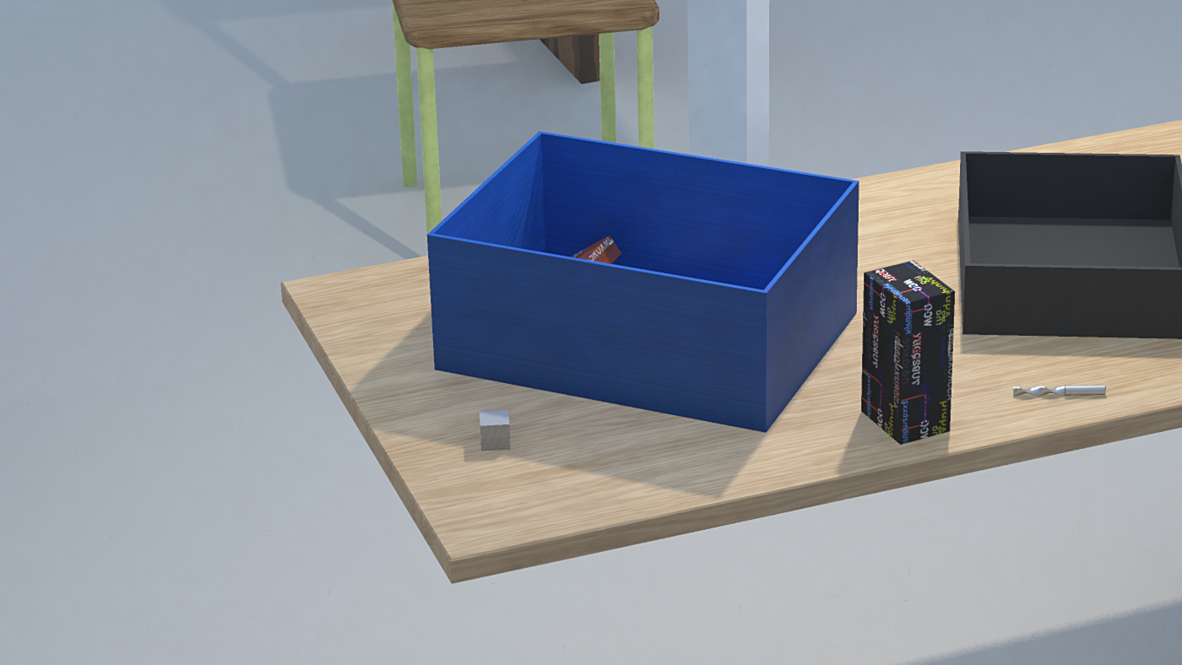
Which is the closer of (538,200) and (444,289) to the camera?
(444,289)

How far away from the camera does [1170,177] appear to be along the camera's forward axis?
3621mm

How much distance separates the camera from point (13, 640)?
4232 mm

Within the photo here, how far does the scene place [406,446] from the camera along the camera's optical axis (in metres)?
3.208

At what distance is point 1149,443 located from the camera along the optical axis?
464.4 cm

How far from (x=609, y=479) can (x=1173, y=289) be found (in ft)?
2.311

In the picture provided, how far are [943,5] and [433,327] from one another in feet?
10.429

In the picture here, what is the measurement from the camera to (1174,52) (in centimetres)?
603.5

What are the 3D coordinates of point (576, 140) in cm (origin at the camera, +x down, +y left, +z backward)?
(-22.6, 1.7, -350.0)

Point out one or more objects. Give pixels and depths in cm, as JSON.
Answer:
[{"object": "box", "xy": [907, 351], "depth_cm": 313.2}, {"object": "cube", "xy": [495, 430], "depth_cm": 318.3}]

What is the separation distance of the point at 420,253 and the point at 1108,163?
6.326 feet

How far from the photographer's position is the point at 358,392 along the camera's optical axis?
331.6 cm

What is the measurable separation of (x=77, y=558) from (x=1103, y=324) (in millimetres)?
1739

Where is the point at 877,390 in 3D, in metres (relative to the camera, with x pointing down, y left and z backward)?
(0.062, -0.309, -3.202)

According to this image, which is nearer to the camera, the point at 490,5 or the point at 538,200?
the point at 538,200

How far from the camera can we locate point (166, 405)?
4.832m

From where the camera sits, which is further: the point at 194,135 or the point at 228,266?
the point at 194,135

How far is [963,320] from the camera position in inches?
133.62
